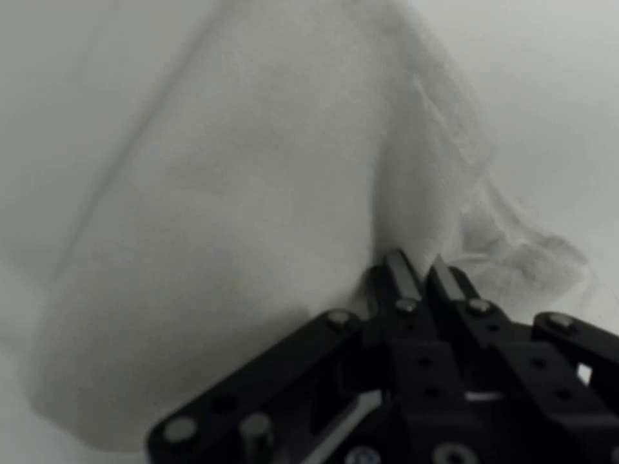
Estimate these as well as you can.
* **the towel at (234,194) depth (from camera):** 0.16 meters
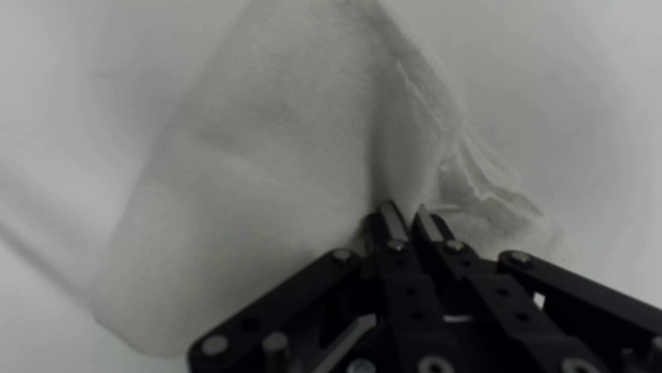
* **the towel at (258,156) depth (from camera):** 0.16 meters
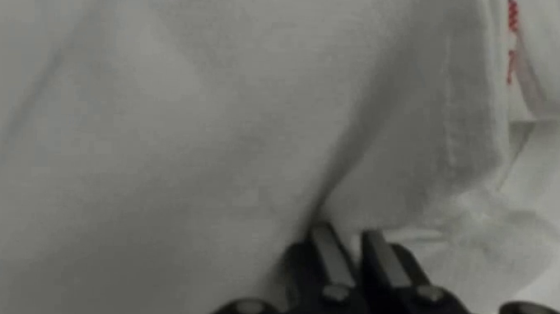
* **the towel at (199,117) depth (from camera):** 0.16 meters
